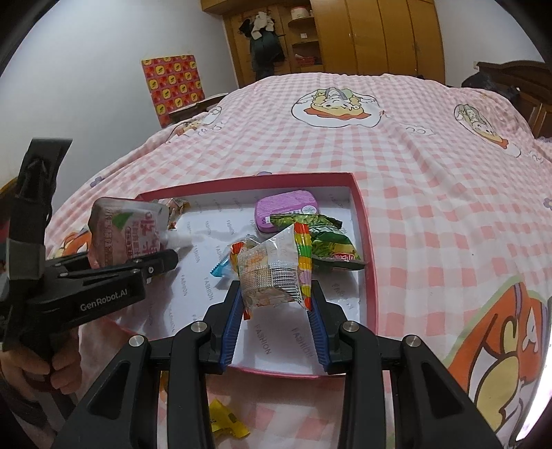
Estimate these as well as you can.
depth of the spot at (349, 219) 18.6 centimeters or so.
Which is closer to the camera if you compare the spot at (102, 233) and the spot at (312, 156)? Going with the spot at (102, 233).
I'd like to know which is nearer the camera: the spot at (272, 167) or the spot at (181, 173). Pretty sure it's the spot at (272, 167).
